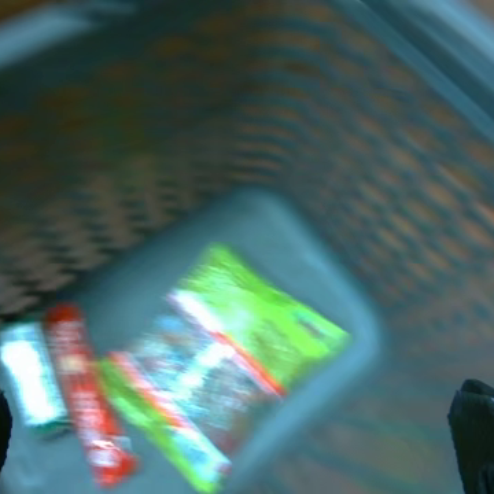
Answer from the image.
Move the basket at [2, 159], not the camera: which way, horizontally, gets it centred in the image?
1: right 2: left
1
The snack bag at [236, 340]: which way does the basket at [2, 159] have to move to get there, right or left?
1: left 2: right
2
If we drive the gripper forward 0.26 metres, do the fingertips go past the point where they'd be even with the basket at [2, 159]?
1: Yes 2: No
1
